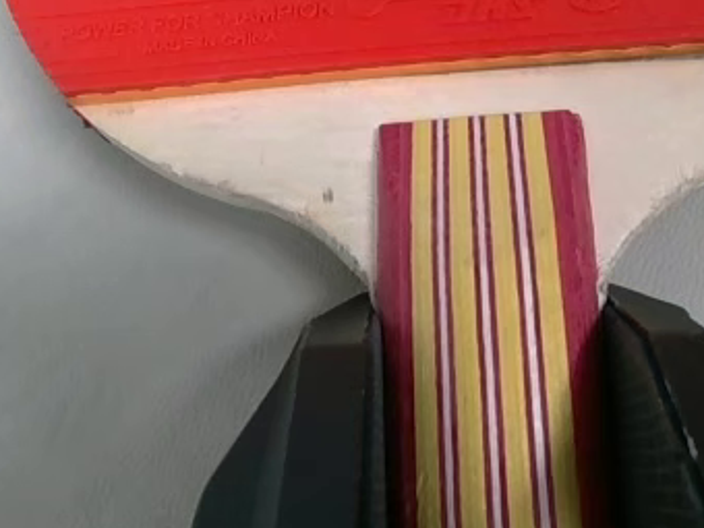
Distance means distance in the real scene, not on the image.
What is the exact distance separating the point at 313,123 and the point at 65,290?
0.048m

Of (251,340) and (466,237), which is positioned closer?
(466,237)

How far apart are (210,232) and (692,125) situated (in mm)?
69

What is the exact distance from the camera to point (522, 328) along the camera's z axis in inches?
3.22

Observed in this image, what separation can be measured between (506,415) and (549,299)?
0.043ft

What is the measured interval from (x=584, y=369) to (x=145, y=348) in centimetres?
6.4

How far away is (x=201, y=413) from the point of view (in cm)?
11.3

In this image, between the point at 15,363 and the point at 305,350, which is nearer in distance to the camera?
the point at 305,350

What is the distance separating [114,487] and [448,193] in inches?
2.37

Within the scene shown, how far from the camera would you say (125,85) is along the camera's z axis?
0.356 ft

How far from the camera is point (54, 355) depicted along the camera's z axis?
0.389 ft

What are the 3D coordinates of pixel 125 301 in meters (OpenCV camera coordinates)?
(-0.032, 0.005, 0.120)

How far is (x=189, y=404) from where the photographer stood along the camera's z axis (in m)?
0.114

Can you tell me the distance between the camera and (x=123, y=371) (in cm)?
11.7

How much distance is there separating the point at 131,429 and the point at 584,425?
63mm

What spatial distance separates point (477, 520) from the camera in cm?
7.5

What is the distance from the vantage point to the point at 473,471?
0.077 meters

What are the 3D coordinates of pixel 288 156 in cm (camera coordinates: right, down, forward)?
(-0.8, -1.3, 10.0)

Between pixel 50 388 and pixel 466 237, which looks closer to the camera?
pixel 466 237

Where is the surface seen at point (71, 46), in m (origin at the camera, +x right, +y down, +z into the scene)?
(-0.038, -0.029, 0.112)

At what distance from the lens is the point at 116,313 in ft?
0.393
